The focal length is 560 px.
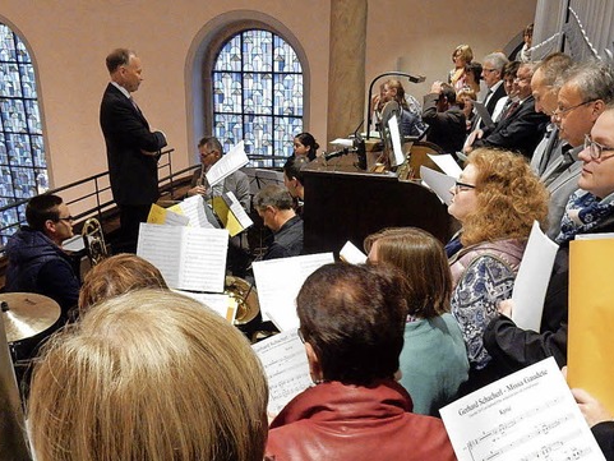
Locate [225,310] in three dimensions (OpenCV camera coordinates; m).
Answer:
(-0.32, 0.31, 2.18)

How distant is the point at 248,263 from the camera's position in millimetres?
4493

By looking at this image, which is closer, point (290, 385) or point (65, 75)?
point (290, 385)

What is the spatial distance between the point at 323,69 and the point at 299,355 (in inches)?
307

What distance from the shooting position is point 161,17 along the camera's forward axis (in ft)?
29.3

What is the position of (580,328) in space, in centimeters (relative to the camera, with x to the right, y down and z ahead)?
(50, 18, 101)

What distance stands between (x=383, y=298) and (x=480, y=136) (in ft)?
9.66

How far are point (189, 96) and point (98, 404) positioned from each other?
9.06 meters

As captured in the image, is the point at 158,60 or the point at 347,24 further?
the point at 158,60

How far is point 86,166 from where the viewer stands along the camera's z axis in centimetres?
979

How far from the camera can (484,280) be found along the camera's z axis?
169 centimetres

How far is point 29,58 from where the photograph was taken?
32.0 ft

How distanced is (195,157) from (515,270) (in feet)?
26.9

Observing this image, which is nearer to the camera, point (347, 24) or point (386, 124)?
point (386, 124)

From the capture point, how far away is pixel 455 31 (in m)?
7.74

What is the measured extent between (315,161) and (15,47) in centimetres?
858

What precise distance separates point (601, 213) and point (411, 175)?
1731 millimetres

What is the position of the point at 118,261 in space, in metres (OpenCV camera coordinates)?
(-0.58, 0.09, 1.74)

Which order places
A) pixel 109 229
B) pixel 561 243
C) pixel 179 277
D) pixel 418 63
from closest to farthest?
pixel 561 243, pixel 179 277, pixel 109 229, pixel 418 63

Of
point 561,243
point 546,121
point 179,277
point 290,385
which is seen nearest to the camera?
point 290,385

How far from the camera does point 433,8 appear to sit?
7773 mm

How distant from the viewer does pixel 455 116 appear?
439cm

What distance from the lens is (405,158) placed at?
3.43 meters
